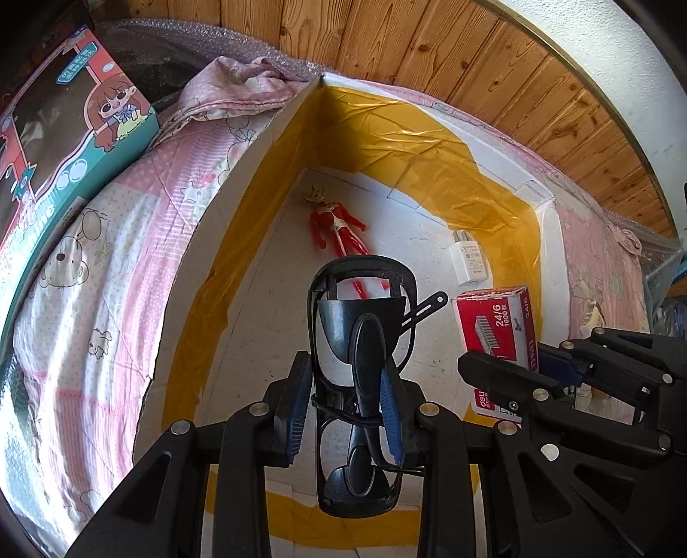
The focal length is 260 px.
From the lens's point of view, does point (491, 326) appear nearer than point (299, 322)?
Yes

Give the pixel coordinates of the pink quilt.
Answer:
[86,279]

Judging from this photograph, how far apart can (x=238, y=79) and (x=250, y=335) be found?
0.327 meters

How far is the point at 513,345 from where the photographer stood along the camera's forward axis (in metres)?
0.100

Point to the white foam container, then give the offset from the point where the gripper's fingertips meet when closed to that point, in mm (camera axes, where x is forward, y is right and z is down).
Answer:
[240,180], offset (-5, -55, -94)

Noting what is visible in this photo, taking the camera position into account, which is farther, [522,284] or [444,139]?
[522,284]

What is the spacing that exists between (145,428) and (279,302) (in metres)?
0.148

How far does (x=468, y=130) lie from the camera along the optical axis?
0.325 meters

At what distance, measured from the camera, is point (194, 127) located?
8.88 inches

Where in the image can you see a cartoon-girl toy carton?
(73,128)

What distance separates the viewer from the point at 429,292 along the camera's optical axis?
0.250m

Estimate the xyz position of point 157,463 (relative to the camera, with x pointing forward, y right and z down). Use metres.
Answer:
(0.047, -0.051, 0.048)

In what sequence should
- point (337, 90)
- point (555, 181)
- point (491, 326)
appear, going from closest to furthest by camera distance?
point (491, 326), point (337, 90), point (555, 181)

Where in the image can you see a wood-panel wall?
(429, 43)

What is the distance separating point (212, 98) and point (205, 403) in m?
0.294

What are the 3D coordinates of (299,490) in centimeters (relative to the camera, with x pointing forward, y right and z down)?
(18.0, -3.8, 17.4)

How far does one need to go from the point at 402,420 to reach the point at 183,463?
0.066 metres

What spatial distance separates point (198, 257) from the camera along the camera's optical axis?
0.374 feet

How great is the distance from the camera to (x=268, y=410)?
7.7 centimetres

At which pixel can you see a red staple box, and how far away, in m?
(493, 317), 0.106 m

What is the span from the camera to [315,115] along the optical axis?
0.184 metres

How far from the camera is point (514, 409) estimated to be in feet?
0.274
